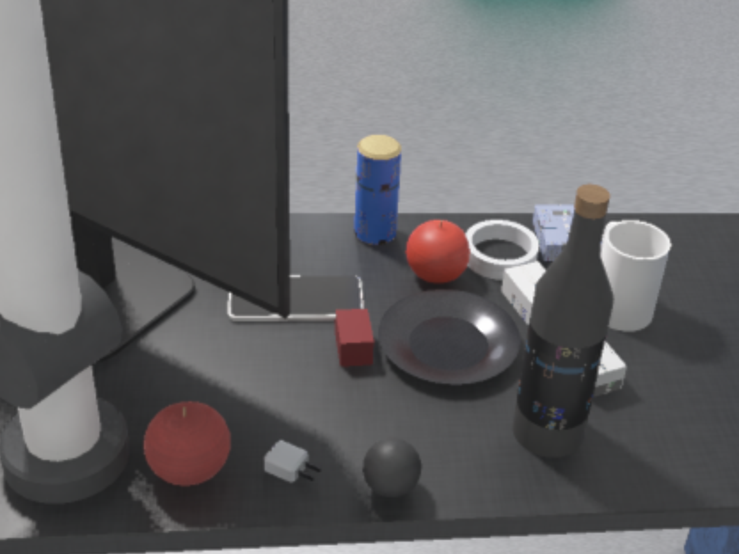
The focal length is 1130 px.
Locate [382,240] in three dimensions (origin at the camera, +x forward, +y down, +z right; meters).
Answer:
(1.409, -0.045, 0.017)

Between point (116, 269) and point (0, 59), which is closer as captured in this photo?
point (0, 59)

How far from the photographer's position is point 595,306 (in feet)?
3.378

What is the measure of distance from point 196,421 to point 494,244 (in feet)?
1.675

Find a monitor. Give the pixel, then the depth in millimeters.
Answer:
(123, 77), 1085 millimeters

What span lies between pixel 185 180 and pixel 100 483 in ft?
0.978

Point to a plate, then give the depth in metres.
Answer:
(448,336), 1.280 metres

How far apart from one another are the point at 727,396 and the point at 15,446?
0.738 meters

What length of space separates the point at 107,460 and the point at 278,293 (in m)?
0.223

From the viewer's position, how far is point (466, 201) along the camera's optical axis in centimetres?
281.1

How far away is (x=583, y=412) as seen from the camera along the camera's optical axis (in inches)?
44.01

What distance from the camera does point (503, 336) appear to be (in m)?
1.272

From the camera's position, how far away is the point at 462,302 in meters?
1.315

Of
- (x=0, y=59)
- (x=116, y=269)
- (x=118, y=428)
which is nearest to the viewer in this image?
(x=0, y=59)

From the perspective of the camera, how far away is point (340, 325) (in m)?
1.243

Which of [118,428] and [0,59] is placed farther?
[118,428]

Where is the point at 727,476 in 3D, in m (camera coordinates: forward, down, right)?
(1.131, 0.205, 0.366)

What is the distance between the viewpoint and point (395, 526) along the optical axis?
1.078m

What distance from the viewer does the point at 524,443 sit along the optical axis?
45.29 inches

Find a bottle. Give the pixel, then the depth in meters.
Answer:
[565, 336], 1.044 meters
